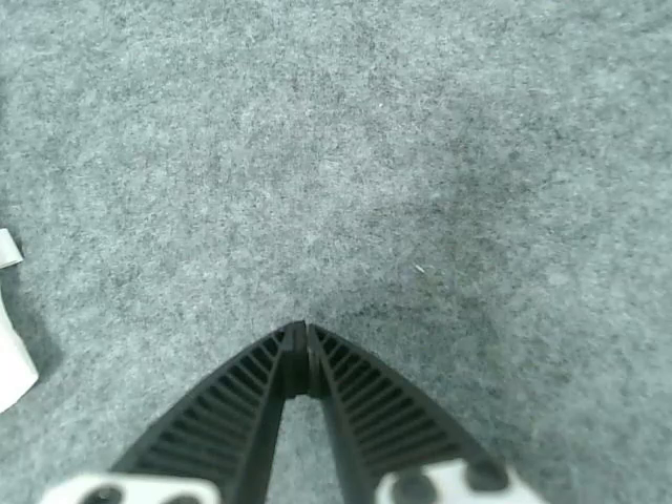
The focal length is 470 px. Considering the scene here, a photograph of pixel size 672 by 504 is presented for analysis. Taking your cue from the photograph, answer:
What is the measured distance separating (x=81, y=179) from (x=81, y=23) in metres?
0.08

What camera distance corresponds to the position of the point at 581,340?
0.498 feet

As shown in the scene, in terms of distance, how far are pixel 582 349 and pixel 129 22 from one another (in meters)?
0.22

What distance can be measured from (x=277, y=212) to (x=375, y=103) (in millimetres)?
58

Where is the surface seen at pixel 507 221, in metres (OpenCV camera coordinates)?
(0.061, -0.011, 0.166)

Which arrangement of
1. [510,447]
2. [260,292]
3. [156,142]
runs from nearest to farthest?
[510,447]
[260,292]
[156,142]

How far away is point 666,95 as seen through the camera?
17.6 cm

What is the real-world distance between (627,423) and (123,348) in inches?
6.40

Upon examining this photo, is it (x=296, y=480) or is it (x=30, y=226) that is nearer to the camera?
(x=296, y=480)

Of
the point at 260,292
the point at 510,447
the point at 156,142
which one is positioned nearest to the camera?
the point at 510,447

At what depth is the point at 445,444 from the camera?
84mm

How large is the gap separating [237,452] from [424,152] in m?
0.13

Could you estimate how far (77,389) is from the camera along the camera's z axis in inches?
6.24

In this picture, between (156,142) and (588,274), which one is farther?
(156,142)

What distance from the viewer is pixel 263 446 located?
0.10 meters

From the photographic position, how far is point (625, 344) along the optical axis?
0.494 ft

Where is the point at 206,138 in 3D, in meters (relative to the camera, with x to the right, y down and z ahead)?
(-0.050, -0.045, 0.185)

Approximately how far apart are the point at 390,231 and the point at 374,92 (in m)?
0.06

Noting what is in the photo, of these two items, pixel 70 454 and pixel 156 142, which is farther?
pixel 156 142

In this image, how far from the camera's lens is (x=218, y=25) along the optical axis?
0.20m

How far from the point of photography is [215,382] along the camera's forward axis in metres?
0.10

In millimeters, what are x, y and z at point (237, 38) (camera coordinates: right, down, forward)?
(-40, -90, 199)

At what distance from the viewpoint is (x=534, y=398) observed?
0.485ft
